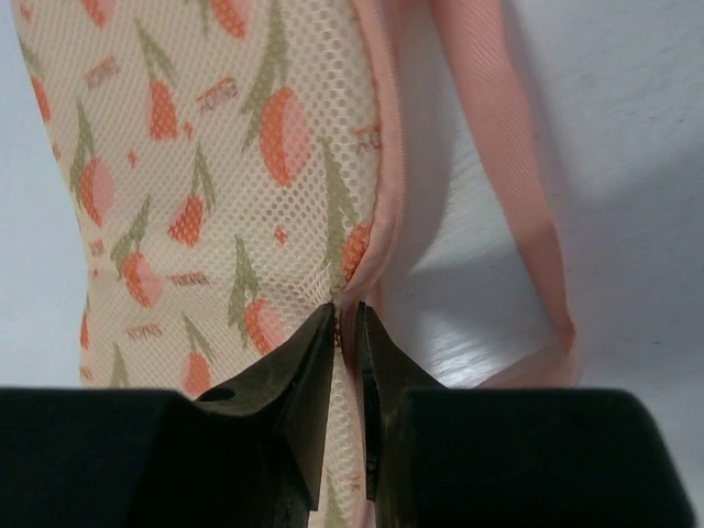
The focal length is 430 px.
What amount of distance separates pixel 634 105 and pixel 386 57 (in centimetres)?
6.5

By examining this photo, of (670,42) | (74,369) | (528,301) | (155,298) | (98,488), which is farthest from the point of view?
(74,369)

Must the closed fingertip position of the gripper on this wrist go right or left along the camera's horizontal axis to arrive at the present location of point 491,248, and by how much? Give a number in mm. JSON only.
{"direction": "right", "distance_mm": 46}

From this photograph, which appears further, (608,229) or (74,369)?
(74,369)

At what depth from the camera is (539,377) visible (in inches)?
5.34

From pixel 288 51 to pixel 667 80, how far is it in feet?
0.33

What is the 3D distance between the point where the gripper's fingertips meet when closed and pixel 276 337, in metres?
0.03

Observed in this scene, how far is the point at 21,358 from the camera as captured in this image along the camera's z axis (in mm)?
326

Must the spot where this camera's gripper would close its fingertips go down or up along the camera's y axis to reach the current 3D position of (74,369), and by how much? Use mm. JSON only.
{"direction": "down", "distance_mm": 54}

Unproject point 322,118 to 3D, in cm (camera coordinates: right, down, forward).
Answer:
(-1.1, -4.2, 12.5)

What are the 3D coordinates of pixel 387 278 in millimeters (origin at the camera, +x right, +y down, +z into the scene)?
(10, 6, 156)

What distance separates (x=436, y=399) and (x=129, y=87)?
181 millimetres

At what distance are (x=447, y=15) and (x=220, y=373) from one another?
0.16 meters

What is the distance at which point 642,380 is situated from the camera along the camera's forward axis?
123 millimetres

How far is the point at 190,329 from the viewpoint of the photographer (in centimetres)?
18.5

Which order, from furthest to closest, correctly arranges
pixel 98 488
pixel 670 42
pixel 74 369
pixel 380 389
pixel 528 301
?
pixel 74 369
pixel 528 301
pixel 670 42
pixel 380 389
pixel 98 488

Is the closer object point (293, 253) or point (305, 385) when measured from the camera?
point (305, 385)

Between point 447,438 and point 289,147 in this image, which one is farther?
point 289,147

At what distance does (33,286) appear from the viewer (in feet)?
0.95

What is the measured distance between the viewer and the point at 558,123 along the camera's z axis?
0.12 meters

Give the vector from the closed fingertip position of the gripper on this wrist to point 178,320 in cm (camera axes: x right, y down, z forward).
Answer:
(-7.4, 0.7, 3.7)

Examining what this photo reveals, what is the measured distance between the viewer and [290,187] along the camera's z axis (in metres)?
0.14

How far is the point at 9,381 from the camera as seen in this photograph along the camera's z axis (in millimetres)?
347

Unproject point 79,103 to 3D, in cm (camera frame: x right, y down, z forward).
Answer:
(-11.9, -6.7, 18.1)

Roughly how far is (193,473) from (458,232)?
4.46 inches

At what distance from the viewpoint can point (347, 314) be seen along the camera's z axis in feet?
0.47

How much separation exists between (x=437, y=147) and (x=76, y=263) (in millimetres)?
232
